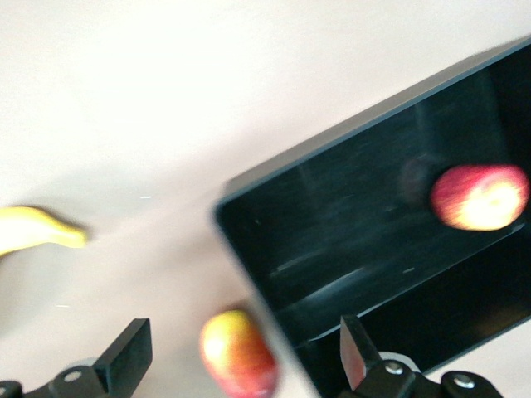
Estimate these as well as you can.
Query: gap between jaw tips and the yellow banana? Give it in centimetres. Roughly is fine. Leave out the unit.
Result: 24
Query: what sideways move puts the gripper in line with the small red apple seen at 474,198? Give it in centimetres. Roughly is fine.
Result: right by 21
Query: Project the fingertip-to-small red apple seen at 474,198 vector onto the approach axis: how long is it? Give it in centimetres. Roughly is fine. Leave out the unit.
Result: 14
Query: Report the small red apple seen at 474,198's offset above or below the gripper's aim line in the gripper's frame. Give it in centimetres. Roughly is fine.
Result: up by 5
